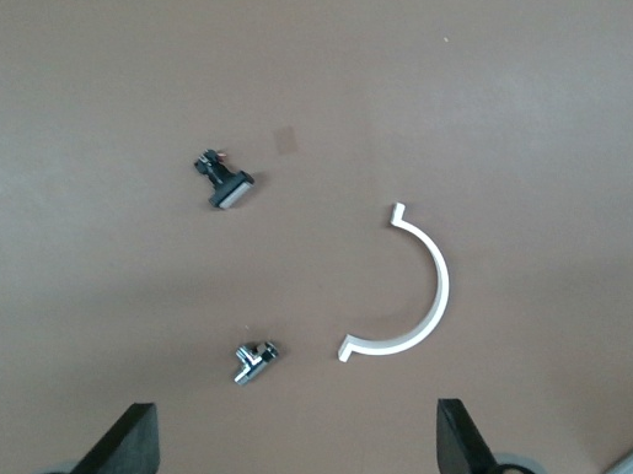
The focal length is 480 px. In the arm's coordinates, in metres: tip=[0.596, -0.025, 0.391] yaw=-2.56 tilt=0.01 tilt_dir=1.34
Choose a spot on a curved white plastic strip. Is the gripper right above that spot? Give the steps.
Curved white plastic strip: pixel (354, 344)
Going straight down, the gripper lands at: (323, 254)
Gap right in the image ≈ 0.034 m
Gap up in the image ≈ -0.105 m
Image right, in the arm's axes = (cos(yaw), sin(yaw)) = (cos(-2.56), sin(-2.56)) = (-0.836, -0.549)
Image up, in the arm's axes = (-sin(yaw), cos(yaw)) = (0.549, -0.836)
Move = gap right * image right + gap up * image up = 0.034 * (-0.836, -0.549) + (-0.105) * (0.549, -0.836) = (-0.086, 0.069) m
Goal = tip + move = (0.596, -0.025) + (-0.086, 0.069) = (0.510, 0.044) m
Length of the move = sqrt((-0.086)^2 + 0.069^2) = 0.110 m
Lined up (within 0.02 m)? 0.110 >= 0.02, so no
